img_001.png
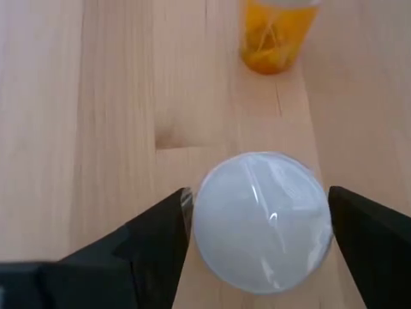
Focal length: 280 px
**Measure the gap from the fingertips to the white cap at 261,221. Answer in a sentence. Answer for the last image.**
The gap is 21 millimeters.

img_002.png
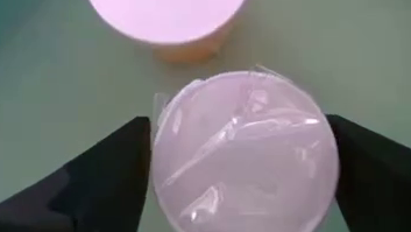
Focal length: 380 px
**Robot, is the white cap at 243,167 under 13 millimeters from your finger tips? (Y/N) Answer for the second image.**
N.

